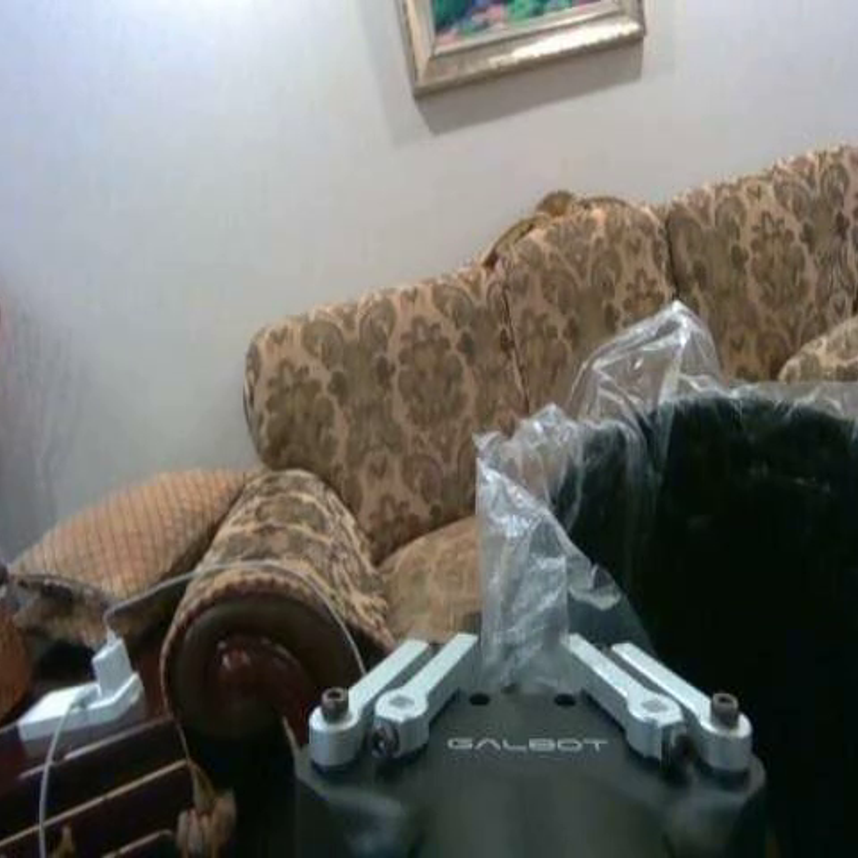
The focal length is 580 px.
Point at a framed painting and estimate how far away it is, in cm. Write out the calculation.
Position in the image: (458, 40)
Opposite edges: (406, 47), (606, 47)
Span in the image = 606 − 406 = 200 px
True span ≈ 66.0 cm
Depth = focal length × true span / span in the image = 580 × 66.0 / 200 = 191.4 cm
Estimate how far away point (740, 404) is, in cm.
30.6
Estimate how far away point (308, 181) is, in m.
1.782
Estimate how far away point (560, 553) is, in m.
0.223
